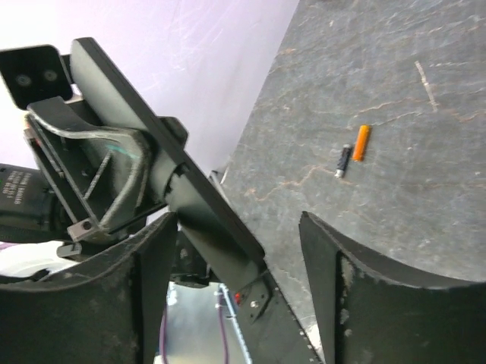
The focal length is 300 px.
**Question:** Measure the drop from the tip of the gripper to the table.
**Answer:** 20.6 centimetres

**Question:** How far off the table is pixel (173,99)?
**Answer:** 15.6 centimetres

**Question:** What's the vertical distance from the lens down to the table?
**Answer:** 27.5 centimetres

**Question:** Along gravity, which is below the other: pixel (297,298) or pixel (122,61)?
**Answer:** Pixel (297,298)

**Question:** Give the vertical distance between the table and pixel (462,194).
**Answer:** 0.0 centimetres

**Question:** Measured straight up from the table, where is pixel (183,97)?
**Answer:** 13.8 centimetres

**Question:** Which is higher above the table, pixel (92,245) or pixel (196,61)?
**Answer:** Pixel (92,245)

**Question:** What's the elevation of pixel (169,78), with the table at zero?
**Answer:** 17.7 centimetres

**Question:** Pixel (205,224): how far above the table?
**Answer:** 22.4 centimetres

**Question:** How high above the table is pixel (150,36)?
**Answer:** 23.7 centimetres

